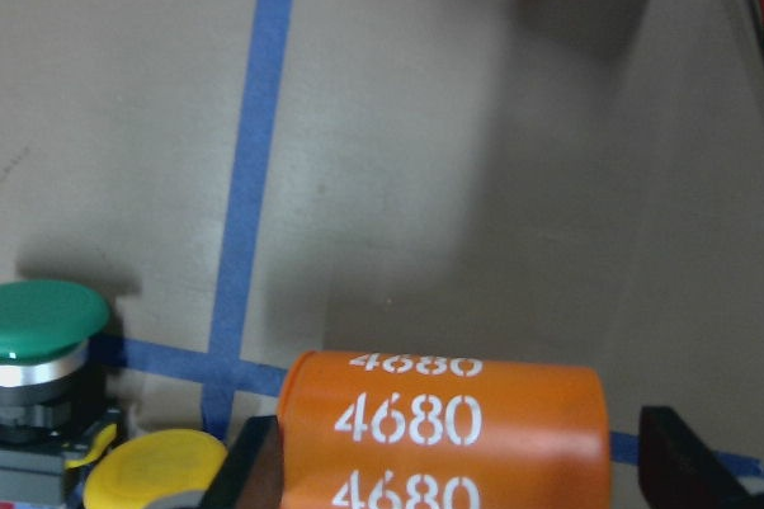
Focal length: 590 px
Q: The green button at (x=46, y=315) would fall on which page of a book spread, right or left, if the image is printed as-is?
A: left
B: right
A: A
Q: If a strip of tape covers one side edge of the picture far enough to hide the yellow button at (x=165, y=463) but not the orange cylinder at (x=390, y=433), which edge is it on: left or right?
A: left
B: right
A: A
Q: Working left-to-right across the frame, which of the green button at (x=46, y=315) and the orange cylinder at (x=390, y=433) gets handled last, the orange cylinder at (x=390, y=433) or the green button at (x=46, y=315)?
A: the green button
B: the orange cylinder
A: B
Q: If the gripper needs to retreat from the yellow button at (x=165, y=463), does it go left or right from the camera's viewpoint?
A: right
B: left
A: A
